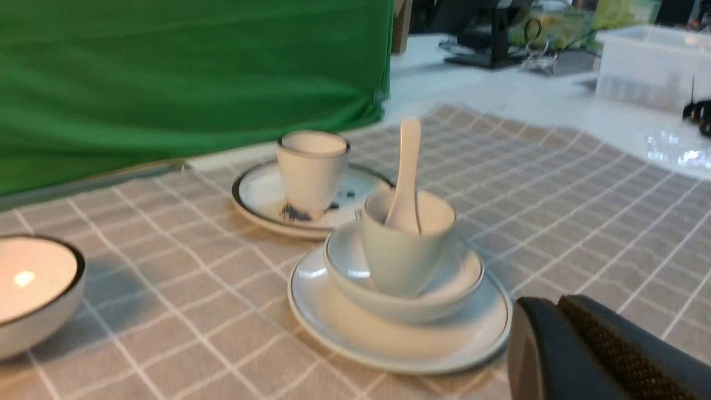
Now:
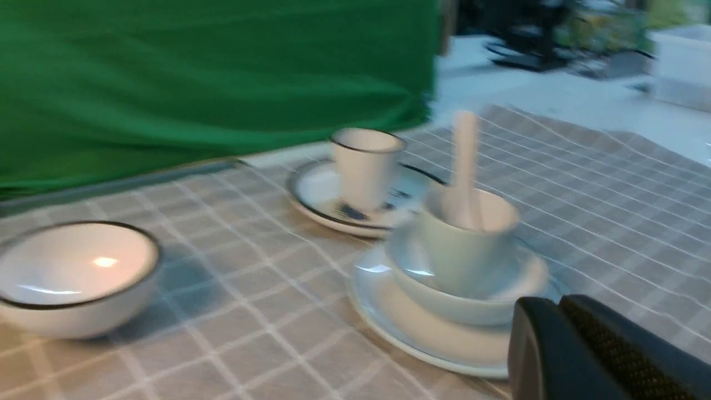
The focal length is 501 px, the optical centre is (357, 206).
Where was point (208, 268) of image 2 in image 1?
[140, 277]
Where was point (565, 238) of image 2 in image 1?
[507, 233]
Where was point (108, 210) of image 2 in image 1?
[32, 221]
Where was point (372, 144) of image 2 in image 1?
[316, 148]
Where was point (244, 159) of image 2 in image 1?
[190, 161]
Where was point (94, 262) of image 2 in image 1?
[12, 280]
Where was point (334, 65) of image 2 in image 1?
[279, 65]
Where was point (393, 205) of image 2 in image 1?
[339, 206]
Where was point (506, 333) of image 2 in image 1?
[443, 331]
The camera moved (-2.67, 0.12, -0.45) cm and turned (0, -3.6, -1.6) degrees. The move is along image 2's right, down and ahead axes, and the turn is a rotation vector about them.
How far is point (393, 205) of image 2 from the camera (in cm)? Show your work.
In image 1: (339, 206)
Lens distortion: small
Without the rotation = (339, 206) rotated by (0, 3.6, 1.6) degrees = (370, 206)
Parallax in x = 370 - 393 = -23 px
Pixels from centre = 370 - 357 = 13 px
Depth = (focal length * move right - pixels from centre * move ahead) / parallax = (501 * (-2.67) - 13 * (-0.45)) / (-23) = (-1337.67 - (-5.85)) / (-23) = -1331.82 / (-23) = 57.9 cm
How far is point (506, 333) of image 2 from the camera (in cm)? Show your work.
In image 1: (443, 331)
Lens distortion: small
Without the rotation = (443, 331) rotated by (0, 3.6, 1.6) degrees = (472, 335)
Parallax in x = 472 - 506 = -34 px
Pixels from centre = 472 - 357 = 115 px
Depth = (focal length * move right - pixels from centre * move ahead) / parallax = (501 * (-2.67) - 115 * (-0.45)) / (-34) = (-1337.67 - (-51.75)) / (-34) = -1285.92 / (-34) = 37.8 cm
